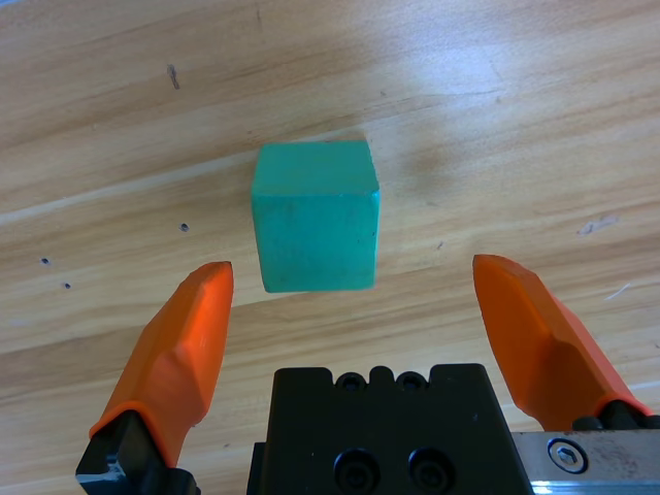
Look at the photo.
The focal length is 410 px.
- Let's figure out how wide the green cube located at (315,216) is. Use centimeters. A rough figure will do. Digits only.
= 4
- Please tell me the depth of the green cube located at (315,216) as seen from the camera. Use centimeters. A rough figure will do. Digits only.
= 13
